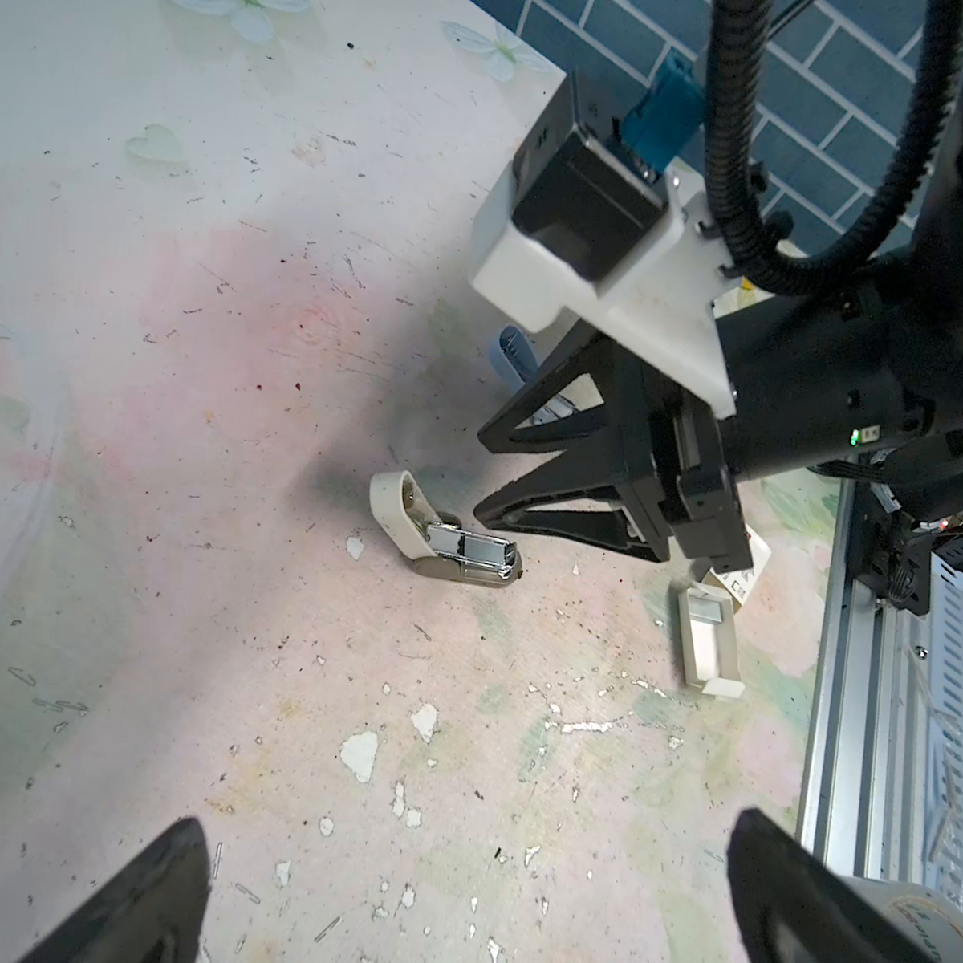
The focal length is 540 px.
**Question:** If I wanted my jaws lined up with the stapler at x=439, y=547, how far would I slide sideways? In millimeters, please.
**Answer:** 10 mm left

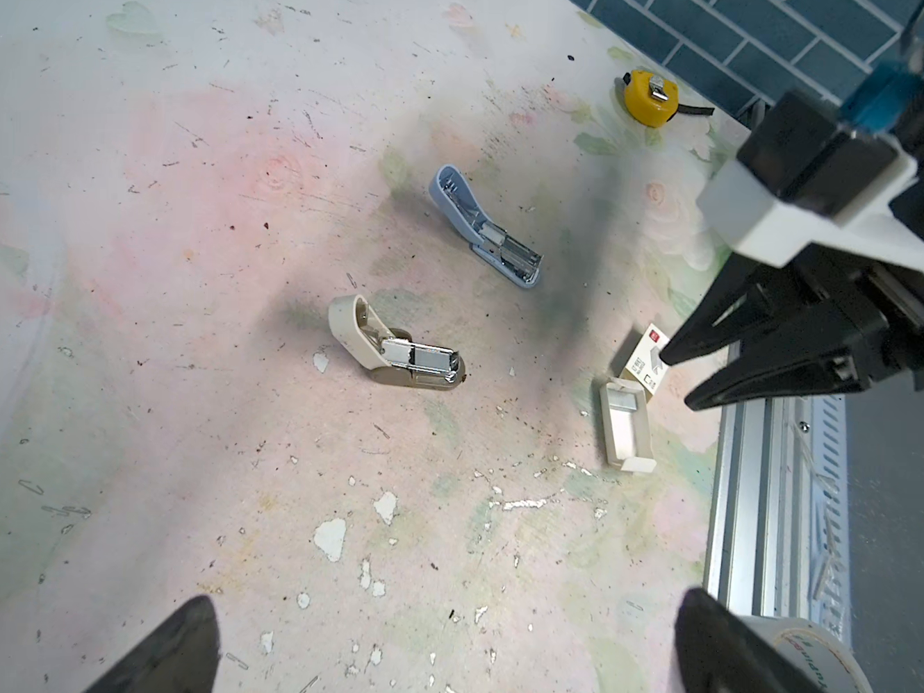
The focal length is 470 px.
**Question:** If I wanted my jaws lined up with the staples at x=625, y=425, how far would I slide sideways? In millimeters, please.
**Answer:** 142 mm right

